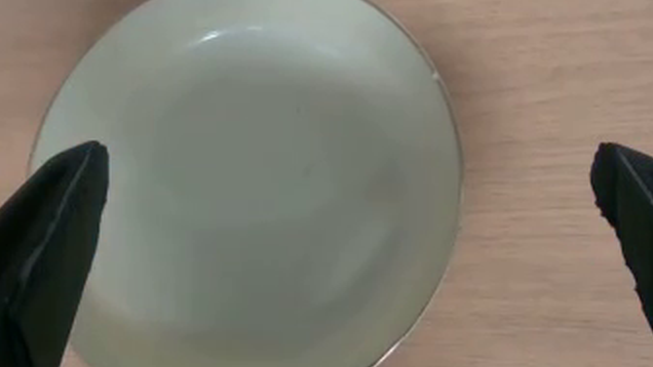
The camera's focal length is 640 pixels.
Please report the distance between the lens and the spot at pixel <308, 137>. Around 23 cm.
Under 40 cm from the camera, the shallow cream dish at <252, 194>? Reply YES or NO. YES.
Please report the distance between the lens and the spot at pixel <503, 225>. Roughly 21 cm.
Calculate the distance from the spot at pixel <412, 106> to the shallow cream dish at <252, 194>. Looks like 6 cm.
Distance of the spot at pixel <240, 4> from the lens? Roughly 24 cm from the viewpoint.
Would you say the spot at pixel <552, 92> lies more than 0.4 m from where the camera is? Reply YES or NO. NO.
